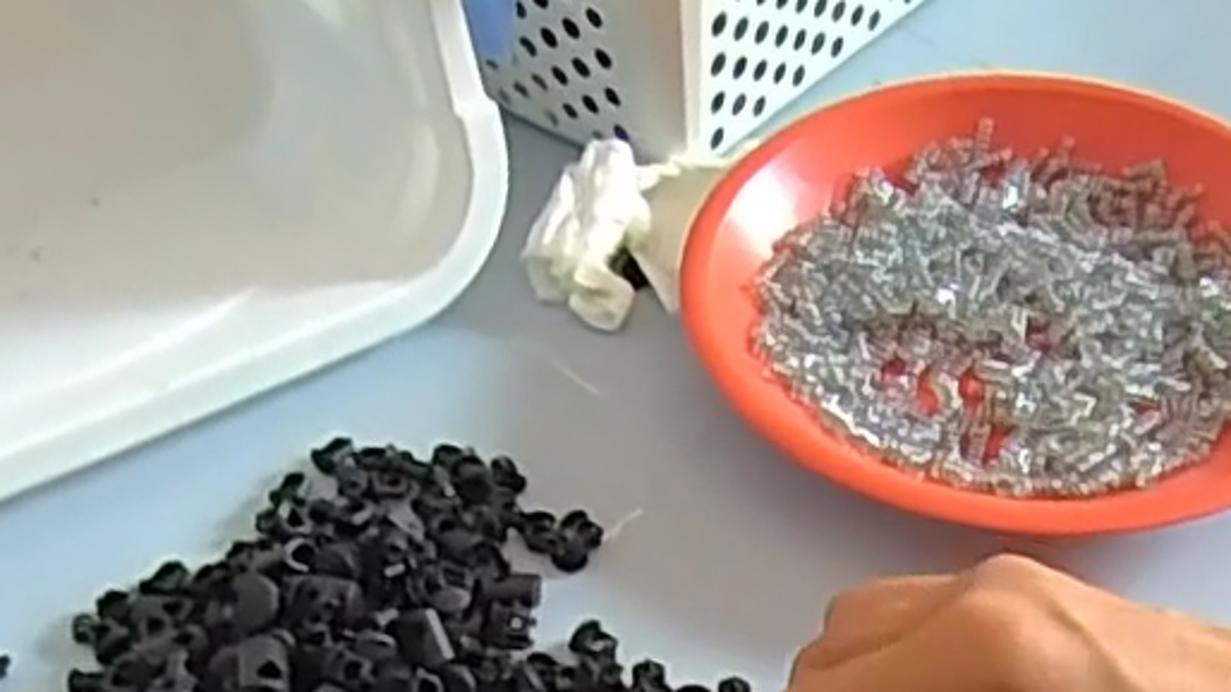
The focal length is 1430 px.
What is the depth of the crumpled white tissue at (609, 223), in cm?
45.9
